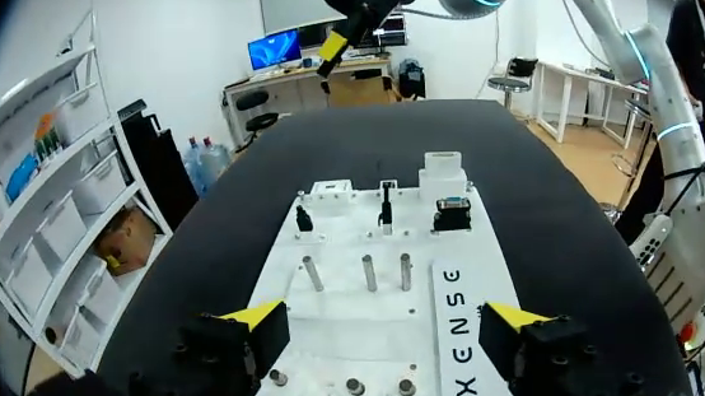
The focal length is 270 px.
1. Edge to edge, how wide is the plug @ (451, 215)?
Maybe 0.036 m.
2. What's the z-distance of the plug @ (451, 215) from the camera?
Maybe 0.267 m.
